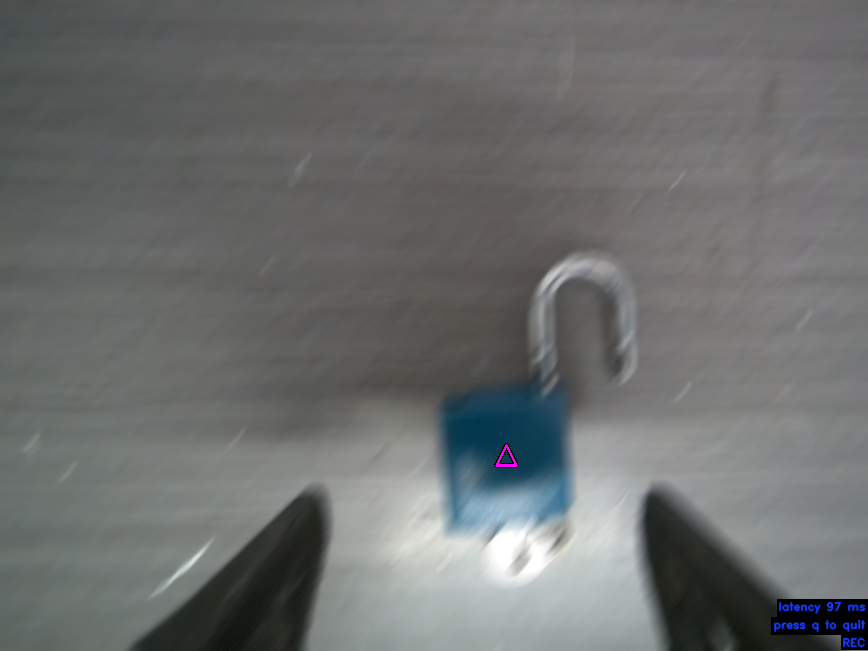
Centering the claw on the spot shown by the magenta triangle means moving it 0.9 cm right and 0.3 cm up.
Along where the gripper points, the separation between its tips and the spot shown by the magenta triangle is 1.5 cm.
